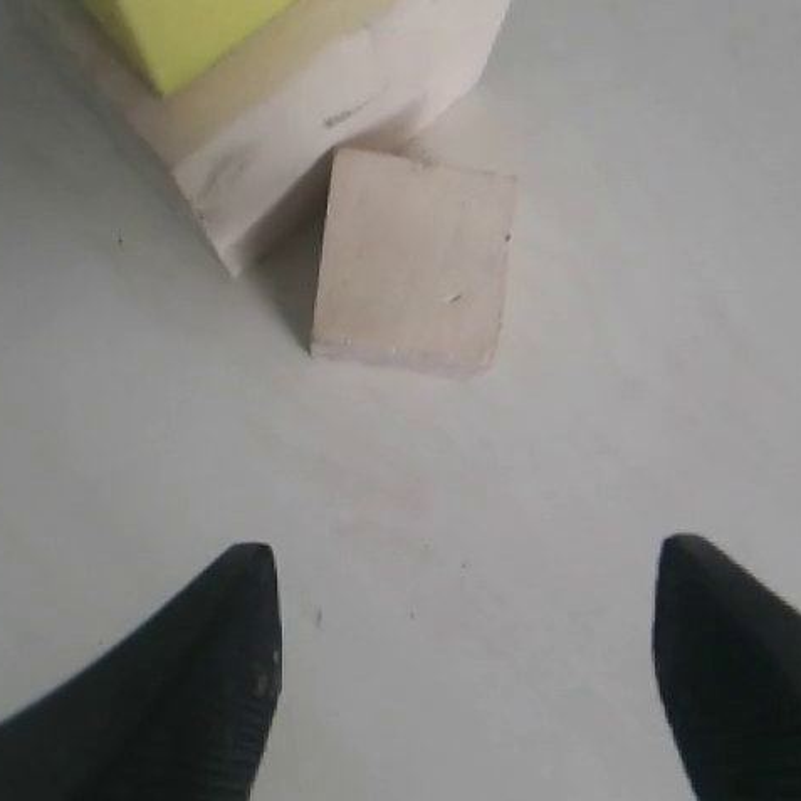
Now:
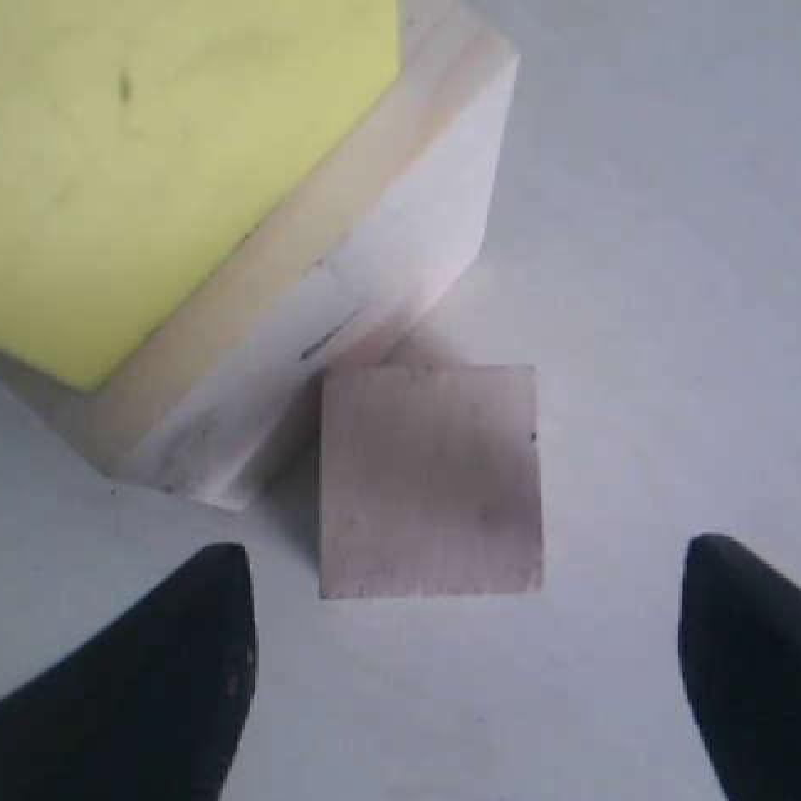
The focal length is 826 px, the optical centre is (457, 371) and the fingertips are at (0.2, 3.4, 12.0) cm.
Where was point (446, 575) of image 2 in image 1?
[417, 339]
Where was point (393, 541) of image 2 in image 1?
[378, 304]
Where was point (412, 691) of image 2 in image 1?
[365, 448]
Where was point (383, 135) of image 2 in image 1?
out of view
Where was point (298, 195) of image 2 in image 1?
out of view
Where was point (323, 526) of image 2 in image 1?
[320, 281]
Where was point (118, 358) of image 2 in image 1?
[195, 71]
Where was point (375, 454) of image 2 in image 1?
[373, 228]
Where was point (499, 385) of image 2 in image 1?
[485, 188]
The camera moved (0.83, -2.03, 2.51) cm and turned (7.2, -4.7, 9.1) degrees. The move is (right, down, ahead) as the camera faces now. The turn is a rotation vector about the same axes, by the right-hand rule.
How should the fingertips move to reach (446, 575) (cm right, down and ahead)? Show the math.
Match in image 1: (417, 339)
Lens distortion: small
With the camera's turn undone = (417, 339) rotated by (-7.2, 4.7, -9.1) degrees = (488, 444)
Parallax in y = 444 - 575 = -131 px
Pixels from centre = 444 - 371 = 73 px
Depth = (focal length · move down - pixels from centre · move ahead) / parallax = (826 · (-2.03) - 73 · 2.51) / (-131) = (-1676.78 - 183.23) / (-131) = -1860.01 / (-131) = 14.2 cm
Right of the camera = (x - centre x) · depth / focal length = (446 - 457) · 14.2 / 826 = -0.2 cm
Down from the camera = (y - centre y) · depth / focal length = (575 - 371) · 14.2 / 826 = 3.5 cm
From the fingertips = (right, down, depth) - fingertips = (-0.2, 3.5, 14.2) - (0.2, 3.4, 12.0) = (-0.4, 0.1, 2.2) cm
Is that point where the fingertips would close? no
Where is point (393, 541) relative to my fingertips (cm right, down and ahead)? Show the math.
Match in image 1: (378, 304)
Lens distortion: small
With the camera's turn undone = (378, 304) rotated by (-7.2, 4.7, -9.1) degrees = (445, 416)
Parallax in y = 416 - 541 = -125 px
Pixels from centre = 416 - 371 = 45 px
Depth = (focal length · move down - pixels from centre · move ahead) / parallax = (826 · (-2.03) - 45 · 2.51) / (-125) = (-1676.78 - 112.95) / (-125) = -1789.73 / (-125) = 14.3 cm
Right of the camera = (x - centre x) · depth / focal length = (393 - 457) · 14.3 / 826 = -1.1 cm
Down from the camera = (y - centre y) · depth / focal length = (541 - 371) · 14.3 / 826 = 2.9 cm
From the fingertips = (right, down, depth) - fingertips = (-1.1, 2.9, 14.3) - (0.2, 3.4, 12.0) = (-1.3, -0.5, 2.3) cm
Is that point where the fingertips would close? no
